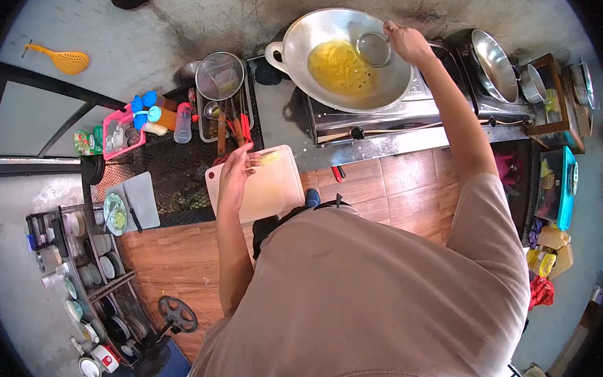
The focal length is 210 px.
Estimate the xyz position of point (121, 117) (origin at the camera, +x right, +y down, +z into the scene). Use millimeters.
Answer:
(-863, -338, 697)

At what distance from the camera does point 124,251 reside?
4.876ft

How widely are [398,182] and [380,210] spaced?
10.14 inches

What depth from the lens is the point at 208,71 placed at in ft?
2.207

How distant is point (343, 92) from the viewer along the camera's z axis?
0.586 metres

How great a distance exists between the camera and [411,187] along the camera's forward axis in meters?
1.480

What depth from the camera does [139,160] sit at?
75.8 centimetres

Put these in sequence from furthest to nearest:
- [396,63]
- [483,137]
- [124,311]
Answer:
1. [124,311]
2. [396,63]
3. [483,137]

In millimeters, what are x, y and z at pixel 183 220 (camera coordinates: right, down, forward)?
(-476, 131, 754)

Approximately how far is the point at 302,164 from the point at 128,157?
84.2cm

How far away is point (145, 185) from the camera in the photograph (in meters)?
0.749

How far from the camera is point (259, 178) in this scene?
74.4 cm

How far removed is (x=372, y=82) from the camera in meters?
0.588

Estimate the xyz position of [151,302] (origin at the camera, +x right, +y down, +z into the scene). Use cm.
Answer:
(-153.3, 119.4, 153.7)

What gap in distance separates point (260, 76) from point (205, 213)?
57.9 cm

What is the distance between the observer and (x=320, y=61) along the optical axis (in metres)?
0.580

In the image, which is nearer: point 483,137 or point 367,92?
point 483,137

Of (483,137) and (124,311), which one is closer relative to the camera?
(483,137)

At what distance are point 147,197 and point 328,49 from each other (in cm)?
92.1

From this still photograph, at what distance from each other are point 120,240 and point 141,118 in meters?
1.663

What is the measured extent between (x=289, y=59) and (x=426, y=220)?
1513 mm

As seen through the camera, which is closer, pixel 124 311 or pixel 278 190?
pixel 278 190

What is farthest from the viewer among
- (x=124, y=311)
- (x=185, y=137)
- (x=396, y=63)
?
(x=124, y=311)
